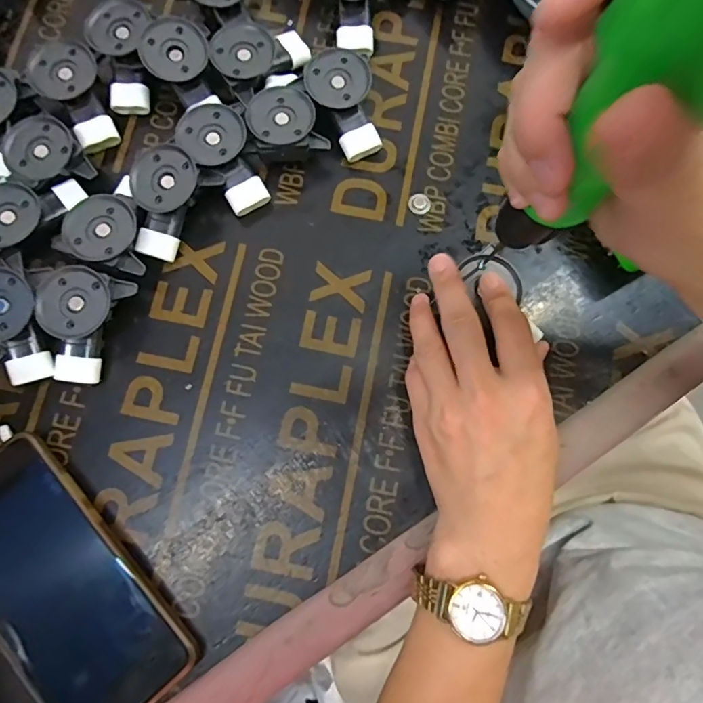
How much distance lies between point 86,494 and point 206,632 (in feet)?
0.342

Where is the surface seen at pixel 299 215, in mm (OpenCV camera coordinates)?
(-35, -91, 323)

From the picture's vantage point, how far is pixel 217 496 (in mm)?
286

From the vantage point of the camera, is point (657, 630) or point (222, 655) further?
point (222, 655)

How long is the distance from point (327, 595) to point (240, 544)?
5.8cm

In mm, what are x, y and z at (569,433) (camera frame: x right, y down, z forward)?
(132, 50, 291)

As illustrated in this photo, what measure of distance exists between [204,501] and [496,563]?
0.546ft

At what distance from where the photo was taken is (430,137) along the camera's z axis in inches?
13.21

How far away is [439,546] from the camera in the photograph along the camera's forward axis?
0.809ft

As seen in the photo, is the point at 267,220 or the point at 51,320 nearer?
the point at 51,320

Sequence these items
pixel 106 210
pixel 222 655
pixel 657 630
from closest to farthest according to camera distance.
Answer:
pixel 657 630
pixel 222 655
pixel 106 210

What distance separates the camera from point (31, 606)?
0.340 m

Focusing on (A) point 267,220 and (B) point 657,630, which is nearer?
(B) point 657,630

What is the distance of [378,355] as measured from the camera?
1.000 ft

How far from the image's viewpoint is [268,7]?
0.360 meters

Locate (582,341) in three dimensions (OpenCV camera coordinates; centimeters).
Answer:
(14.7, -0.6, 30.7)

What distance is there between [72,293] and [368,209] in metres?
0.190

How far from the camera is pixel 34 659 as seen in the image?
323 millimetres

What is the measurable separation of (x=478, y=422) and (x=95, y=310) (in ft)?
0.751

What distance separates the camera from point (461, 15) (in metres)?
0.356

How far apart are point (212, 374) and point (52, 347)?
0.321 feet

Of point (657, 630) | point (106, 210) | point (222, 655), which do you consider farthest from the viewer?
point (106, 210)

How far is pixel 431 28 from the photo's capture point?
1.157 feet
